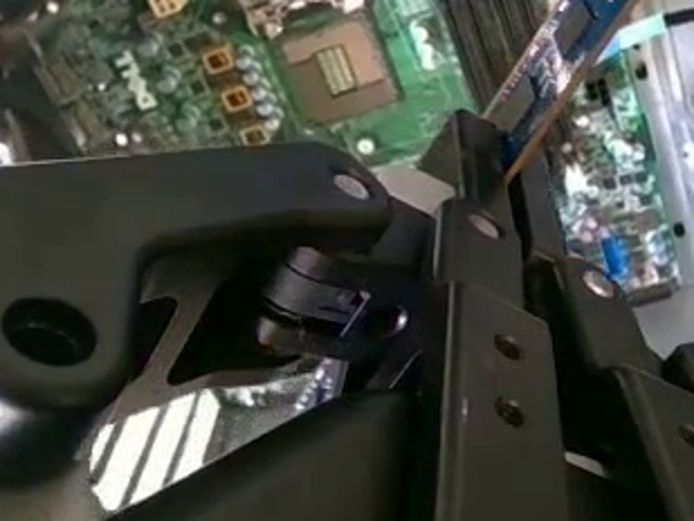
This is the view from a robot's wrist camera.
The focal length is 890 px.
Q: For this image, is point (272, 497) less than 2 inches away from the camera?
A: No
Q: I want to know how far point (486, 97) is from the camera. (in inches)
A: Point (486, 97) appears at a camera distance of 14.5 inches.
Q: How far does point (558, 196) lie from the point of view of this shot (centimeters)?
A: Point (558, 196) has a depth from the camera of 39.4 centimeters.
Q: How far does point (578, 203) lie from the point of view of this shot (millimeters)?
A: Point (578, 203) lies at roughly 395 millimeters from the camera.
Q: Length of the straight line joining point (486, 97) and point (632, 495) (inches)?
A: Straight-line distance, point (486, 97) to point (632, 495): 11.7 inches.
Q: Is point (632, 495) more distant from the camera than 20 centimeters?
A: No
